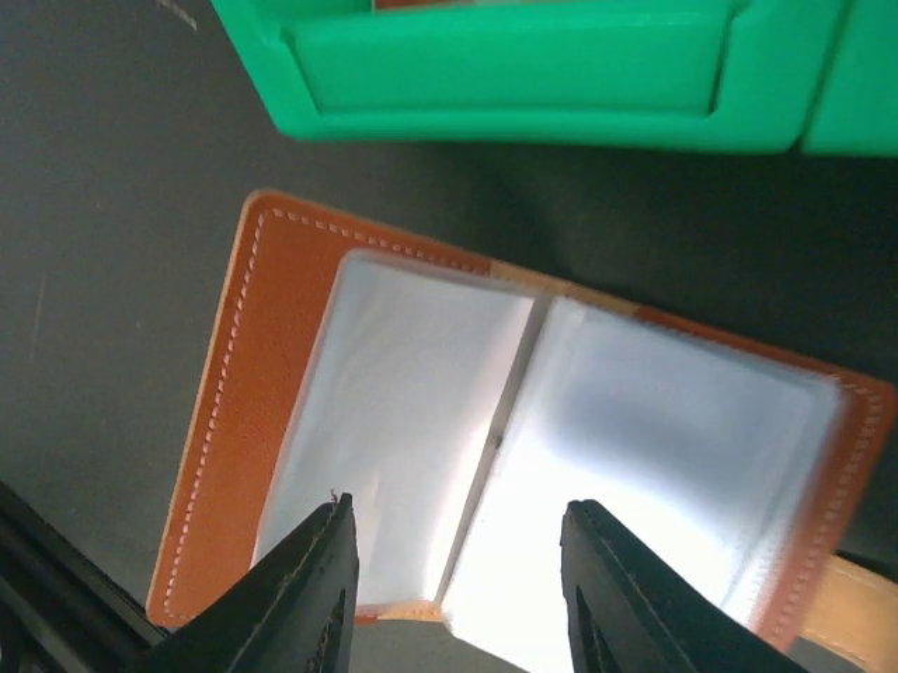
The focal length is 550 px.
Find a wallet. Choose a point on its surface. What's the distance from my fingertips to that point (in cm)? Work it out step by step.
Where the fingertips would meet: pixel (459, 529), depth ≈ 9.6 cm
Wallet: pixel (444, 384), depth ≈ 13.6 cm
Ahead = object depth - fingertip depth = 13.6 - 9.6 = 4.0 cm
Right of the fingertips ≈ -0.3 cm
Down from the fingertips ≈ -2.2 cm
Straight-line distance = sqrt(ahead^2 + right^2 + down^2) = sqrt(4.0^2 + (-0.3)^2 + (-2.2)^2) = 4.6 cm
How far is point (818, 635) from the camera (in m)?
0.126
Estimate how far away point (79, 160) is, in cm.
22.2
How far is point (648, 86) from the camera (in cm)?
10.3
